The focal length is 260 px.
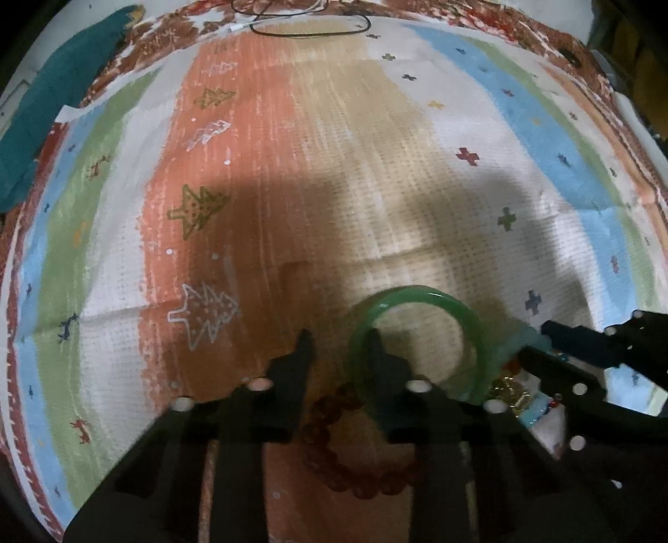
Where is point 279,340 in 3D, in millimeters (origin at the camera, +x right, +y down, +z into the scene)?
(-28, 31, 118)

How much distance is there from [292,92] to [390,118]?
0.285 feet

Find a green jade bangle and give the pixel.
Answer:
[474,329]

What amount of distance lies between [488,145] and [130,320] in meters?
0.282

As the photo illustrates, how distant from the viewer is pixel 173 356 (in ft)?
0.359

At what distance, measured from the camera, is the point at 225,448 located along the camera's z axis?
51mm

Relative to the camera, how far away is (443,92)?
0.603ft

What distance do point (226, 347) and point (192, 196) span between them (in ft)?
0.321

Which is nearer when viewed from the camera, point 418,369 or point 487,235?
point 418,369

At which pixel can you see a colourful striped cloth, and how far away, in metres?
[375, 166], 0.151 metres

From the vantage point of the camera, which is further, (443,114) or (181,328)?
(443,114)

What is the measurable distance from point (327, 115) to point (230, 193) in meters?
0.093

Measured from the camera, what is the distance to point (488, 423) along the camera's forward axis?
6.1cm

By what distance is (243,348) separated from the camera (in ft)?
0.377

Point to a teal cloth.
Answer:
[54,96]

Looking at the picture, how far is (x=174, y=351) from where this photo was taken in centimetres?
11.0

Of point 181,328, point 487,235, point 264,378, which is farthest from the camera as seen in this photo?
point 487,235

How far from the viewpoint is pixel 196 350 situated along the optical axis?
0.112m

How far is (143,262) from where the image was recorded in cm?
12.4

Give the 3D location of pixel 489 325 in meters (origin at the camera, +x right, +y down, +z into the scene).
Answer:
(0.083, 0.027, 0.122)

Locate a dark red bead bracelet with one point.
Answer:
[355,472]
